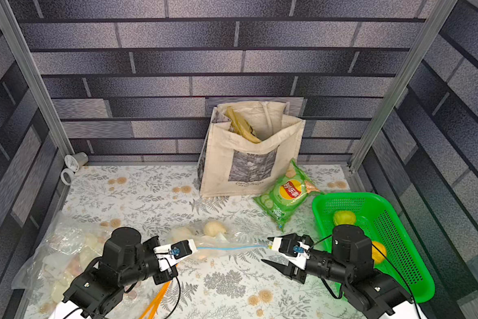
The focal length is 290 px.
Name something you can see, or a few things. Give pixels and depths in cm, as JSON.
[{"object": "beige canvas tote bag", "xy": [244, 148], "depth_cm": 91.1}, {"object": "green chips bag", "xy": [279, 202], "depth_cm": 101.4}, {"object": "yellow snack packet in tote", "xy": [239, 124], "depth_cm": 96.9}]
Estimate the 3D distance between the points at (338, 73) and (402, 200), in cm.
47.4
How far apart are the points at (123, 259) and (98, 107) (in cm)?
70.6
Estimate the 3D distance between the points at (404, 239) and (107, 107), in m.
1.083
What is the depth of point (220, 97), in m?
1.044
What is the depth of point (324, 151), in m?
1.246
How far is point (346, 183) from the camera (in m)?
1.176
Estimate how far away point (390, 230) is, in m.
0.959
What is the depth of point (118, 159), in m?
1.266
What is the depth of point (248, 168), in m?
0.981
